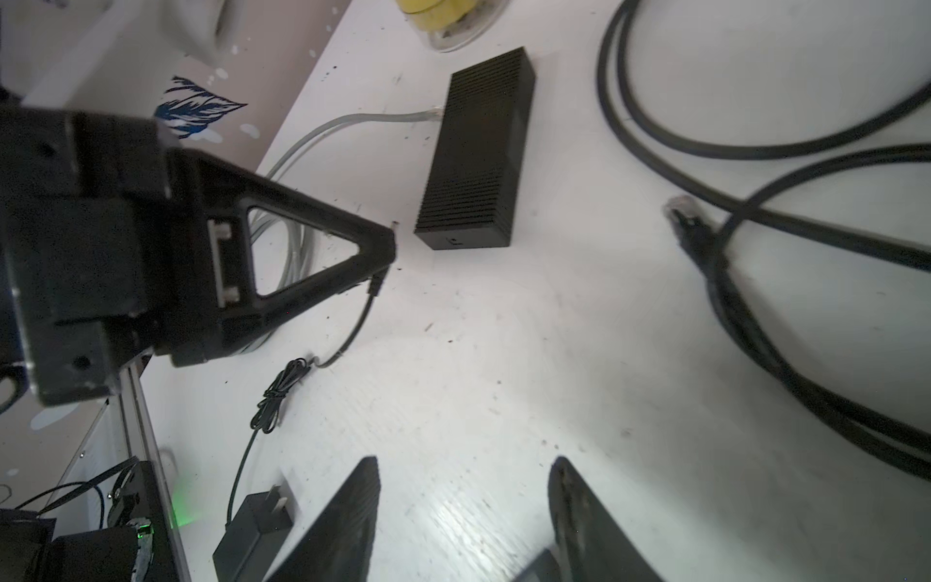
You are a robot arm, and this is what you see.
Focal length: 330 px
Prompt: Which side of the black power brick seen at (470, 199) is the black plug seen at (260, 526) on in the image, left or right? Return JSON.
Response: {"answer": "left"}

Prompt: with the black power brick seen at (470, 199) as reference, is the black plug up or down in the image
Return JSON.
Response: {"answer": "down"}

